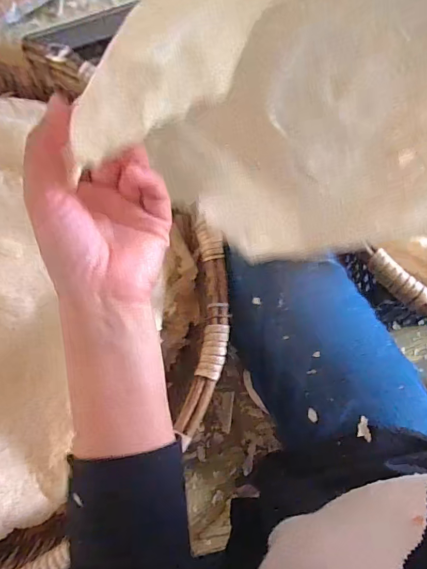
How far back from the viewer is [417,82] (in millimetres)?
285

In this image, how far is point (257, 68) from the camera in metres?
0.261

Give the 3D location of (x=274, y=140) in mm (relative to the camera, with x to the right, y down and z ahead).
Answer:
(46, -102, 309)

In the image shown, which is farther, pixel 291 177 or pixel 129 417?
pixel 291 177

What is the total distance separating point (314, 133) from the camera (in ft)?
1.006

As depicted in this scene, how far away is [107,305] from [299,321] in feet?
0.819

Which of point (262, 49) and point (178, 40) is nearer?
point (178, 40)

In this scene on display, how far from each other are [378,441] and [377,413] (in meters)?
0.029

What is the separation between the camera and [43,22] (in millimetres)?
660

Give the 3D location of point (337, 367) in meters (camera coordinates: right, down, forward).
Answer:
(0.140, 0.094, 0.435)

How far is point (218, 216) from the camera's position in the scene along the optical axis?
45.6cm

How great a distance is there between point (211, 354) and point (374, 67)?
0.313m

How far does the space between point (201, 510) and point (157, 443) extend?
63.4 centimetres

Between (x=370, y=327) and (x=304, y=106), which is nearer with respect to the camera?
(x=304, y=106)

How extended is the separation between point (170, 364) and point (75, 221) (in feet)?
1.096

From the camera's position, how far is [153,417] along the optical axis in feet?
0.915

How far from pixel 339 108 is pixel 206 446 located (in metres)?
0.738

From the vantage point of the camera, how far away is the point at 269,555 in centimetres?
27.6

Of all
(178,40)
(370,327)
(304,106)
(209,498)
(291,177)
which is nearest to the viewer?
(178,40)

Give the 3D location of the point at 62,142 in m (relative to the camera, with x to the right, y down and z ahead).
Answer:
(-0.087, -0.081, 0.266)

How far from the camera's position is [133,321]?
27.1 centimetres

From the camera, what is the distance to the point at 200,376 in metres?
0.464

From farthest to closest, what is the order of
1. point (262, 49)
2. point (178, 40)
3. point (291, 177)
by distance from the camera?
point (291, 177)
point (262, 49)
point (178, 40)
